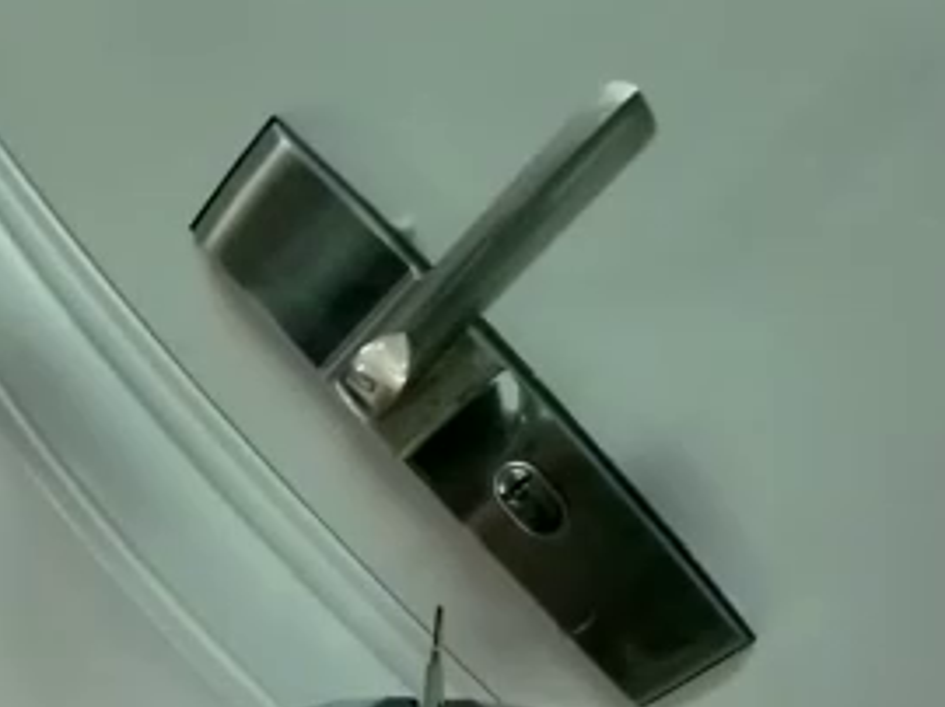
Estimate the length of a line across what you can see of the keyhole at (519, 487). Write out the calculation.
Actual size: about 3.6 cm
Edges: (498, 467), (558, 526)
Size in the image = sqrt((558 - 498)^2 + (526 - 467)^2) = 84 px
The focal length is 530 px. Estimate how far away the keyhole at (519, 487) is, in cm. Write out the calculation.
Distance = focal length * actual size / size in the image = 530 * 3.6 / 84 = 22.7 cm
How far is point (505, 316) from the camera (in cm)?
21.1
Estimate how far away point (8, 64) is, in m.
0.23
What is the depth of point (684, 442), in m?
0.21
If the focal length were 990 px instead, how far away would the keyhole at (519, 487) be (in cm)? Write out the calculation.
Distance = focal length * actual size / size in the image = 990 * 3.6 / 84 = 42.4 cm
